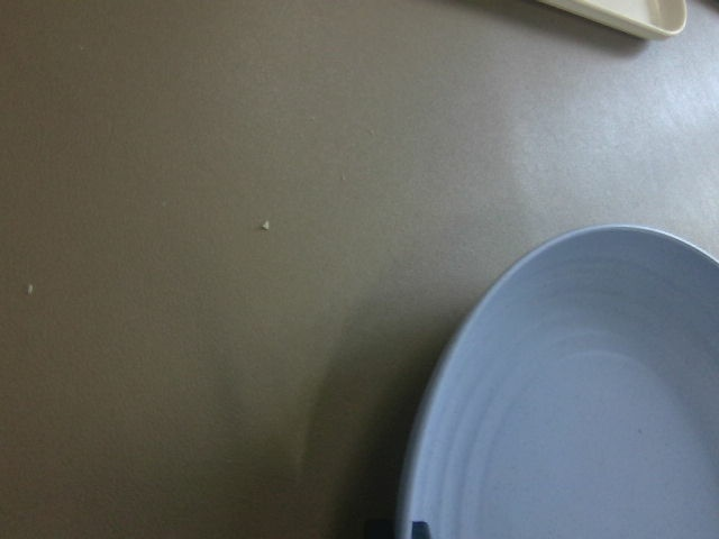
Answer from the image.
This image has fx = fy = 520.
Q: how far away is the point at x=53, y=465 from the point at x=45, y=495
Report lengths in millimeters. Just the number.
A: 7
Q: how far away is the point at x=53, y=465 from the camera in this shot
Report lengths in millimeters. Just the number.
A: 126
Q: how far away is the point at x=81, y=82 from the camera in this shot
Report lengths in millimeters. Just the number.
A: 150
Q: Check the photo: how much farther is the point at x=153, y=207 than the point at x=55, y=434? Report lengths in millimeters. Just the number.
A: 24
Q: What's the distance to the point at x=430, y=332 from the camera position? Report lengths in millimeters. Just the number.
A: 187
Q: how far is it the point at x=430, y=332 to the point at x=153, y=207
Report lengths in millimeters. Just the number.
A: 101
